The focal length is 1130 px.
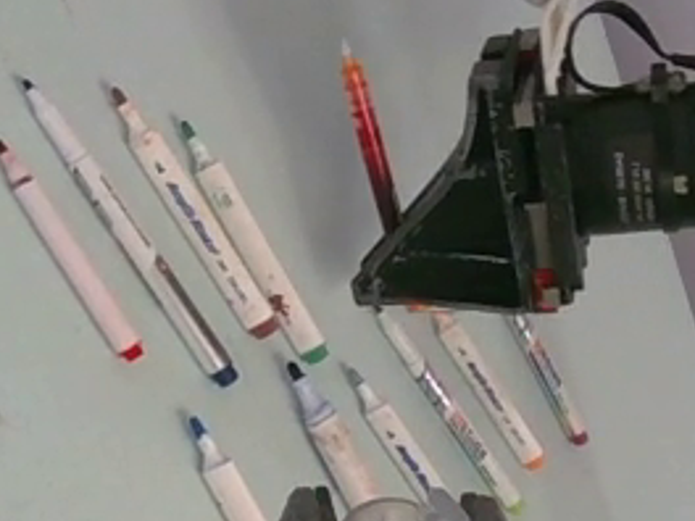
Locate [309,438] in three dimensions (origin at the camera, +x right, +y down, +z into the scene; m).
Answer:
(-0.015, 0.075, 0.472)

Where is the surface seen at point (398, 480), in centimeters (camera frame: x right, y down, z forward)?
(2.4, 9.9, 50.4)

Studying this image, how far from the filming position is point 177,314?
43.3 centimetres

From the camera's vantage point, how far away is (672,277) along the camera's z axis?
2.586ft

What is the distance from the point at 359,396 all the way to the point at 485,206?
108mm

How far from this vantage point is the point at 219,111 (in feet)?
1.61

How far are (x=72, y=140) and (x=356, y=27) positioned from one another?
208 millimetres

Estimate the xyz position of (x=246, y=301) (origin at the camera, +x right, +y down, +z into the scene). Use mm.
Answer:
(-40, 17, 459)

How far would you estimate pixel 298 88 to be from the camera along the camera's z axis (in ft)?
1.76

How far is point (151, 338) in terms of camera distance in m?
0.43

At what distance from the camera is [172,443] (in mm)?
418

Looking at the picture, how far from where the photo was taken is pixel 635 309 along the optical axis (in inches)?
28.83

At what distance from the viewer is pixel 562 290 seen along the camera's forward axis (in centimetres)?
44.5

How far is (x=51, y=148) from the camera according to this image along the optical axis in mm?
420
